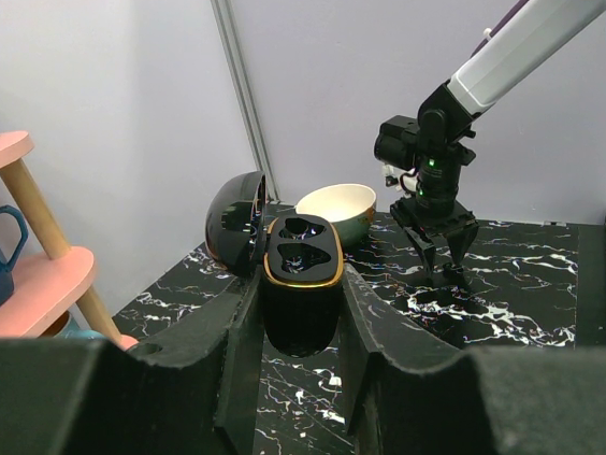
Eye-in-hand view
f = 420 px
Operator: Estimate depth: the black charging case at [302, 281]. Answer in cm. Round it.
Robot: Approximately 11 cm.
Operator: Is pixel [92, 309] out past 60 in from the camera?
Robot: No.
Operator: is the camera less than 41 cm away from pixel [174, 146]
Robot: No.
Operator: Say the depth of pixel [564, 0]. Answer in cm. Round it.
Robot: Approximately 37 cm.
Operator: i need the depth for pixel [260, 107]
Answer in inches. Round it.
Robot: Approximately 39 in.
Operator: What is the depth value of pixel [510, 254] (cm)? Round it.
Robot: Approximately 67 cm.
